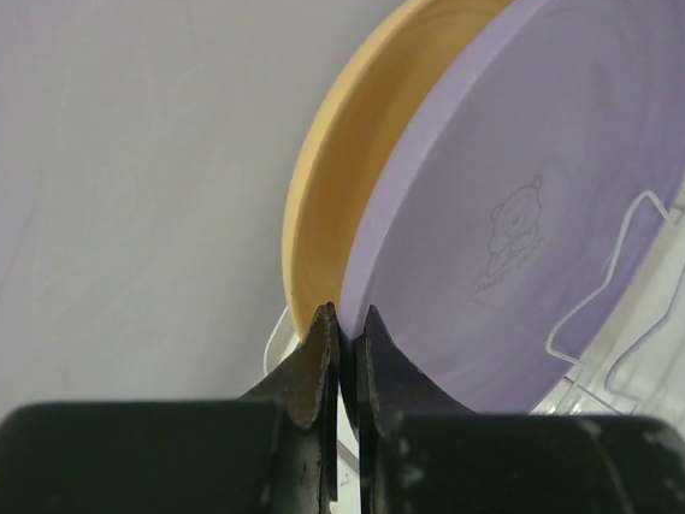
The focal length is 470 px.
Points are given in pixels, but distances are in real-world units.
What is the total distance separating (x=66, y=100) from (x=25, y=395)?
188 millimetres

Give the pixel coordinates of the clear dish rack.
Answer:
[675,329]

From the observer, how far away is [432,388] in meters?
0.081

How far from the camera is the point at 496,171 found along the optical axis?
0.498 feet

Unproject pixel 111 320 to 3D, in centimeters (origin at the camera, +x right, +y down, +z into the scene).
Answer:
(-15.5, 4.3, 31.9)

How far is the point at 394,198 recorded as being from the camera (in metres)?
0.106

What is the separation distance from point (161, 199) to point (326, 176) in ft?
0.614

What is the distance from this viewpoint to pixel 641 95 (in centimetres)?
17.3

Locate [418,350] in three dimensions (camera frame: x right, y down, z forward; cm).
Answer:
(2.8, 3.4, 17.2)

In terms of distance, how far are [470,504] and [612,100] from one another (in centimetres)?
17.9

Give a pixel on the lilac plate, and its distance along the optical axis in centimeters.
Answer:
(543,184), 17.4 centimeters

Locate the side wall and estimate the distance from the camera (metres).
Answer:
(110,148), 0.268 metres

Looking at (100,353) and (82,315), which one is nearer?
(82,315)

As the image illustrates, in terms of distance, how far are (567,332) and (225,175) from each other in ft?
0.772

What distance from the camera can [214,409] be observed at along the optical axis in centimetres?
3.5

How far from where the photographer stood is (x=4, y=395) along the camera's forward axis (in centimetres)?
29.3

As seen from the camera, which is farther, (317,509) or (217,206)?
(217,206)

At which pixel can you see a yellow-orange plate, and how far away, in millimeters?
(338, 172), 156 millimeters

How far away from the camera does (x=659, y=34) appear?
0.152m

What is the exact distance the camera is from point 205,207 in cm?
32.9

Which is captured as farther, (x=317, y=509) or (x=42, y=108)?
(x=42, y=108)
